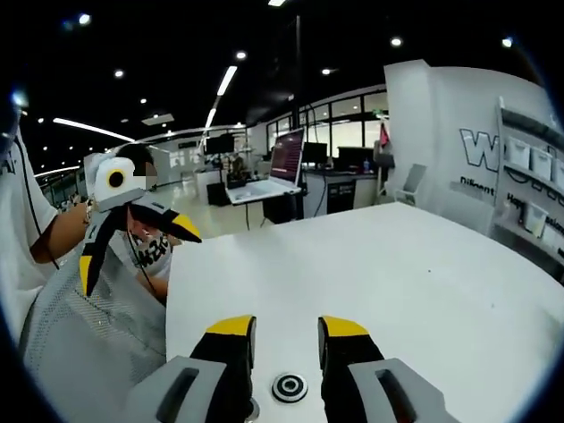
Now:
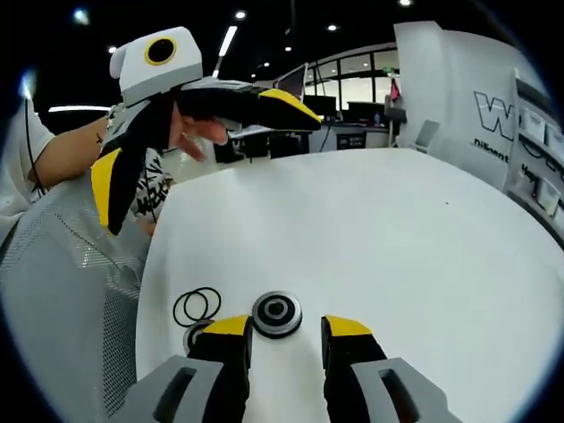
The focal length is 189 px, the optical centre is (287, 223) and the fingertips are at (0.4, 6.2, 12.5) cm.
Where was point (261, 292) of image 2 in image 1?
[278, 373]
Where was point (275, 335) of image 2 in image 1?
[289, 401]
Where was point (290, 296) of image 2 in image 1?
[299, 375]
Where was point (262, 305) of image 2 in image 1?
[279, 382]
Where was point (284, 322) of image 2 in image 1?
[296, 393]
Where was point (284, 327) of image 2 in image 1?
[296, 396]
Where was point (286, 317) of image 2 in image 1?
[297, 390]
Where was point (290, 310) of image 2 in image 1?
[300, 385]
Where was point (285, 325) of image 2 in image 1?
[297, 395]
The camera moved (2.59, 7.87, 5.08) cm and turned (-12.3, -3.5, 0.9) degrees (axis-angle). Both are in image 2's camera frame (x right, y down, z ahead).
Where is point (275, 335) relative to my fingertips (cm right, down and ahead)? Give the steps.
Match in image 1: (289, 401)
Lens distortion: too large to triangulate
Depth ~ 13.3 cm
Right of the camera ~ -0.9 cm
Down from the camera ~ 9.1 cm
From the fingertips = (right, down, depth) - fingertips = (-0.9, 9.1, 13.3) - (0.4, 6.2, 12.5) = (-1.3, 2.9, 0.8) cm
Between the fingers? no
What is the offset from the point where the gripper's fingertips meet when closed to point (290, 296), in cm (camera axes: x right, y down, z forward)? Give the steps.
Match in image 1: (299, 375)
Lens distortion: too large to triangulate
Depth ~ 15.5 cm
Right of the camera ~ 0.3 cm
Down from the camera ~ 6.3 cm
From the fingertips = (right, down, depth) - fingertips = (0.3, 6.3, 15.5) - (0.4, 6.2, 12.5) = (-0.1, 0.1, 3.0) cm
Between the fingers? no
